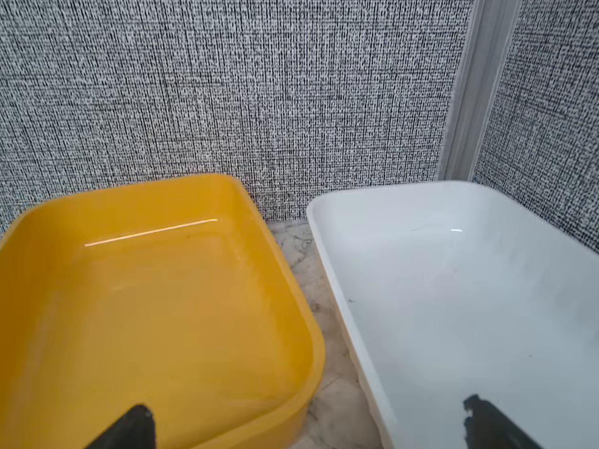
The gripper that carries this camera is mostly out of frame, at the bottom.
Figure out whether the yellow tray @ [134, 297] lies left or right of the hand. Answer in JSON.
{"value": "left"}

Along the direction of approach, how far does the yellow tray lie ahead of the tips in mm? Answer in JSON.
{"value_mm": 231}

